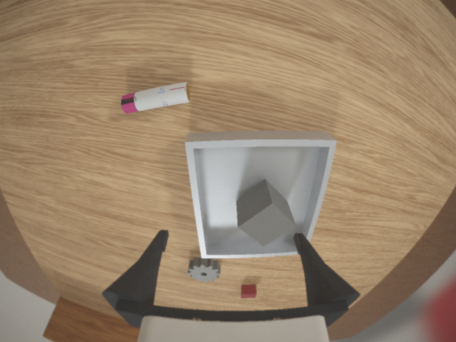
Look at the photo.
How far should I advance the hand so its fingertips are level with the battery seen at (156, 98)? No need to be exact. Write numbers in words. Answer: Four inches
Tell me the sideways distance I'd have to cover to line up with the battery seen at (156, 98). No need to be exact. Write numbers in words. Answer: Left: three inches
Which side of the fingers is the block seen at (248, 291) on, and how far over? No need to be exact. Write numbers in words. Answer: Right: two inches
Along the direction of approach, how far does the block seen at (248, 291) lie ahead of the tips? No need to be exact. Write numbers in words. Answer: Four inches
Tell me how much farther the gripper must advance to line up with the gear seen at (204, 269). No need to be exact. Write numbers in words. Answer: Four inches
